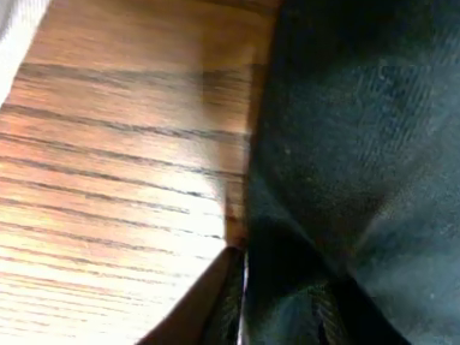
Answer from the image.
Aligning the claw with the black fabric near (456, 170) in the tool frame takes 3.7 cm right and 3.0 cm up.
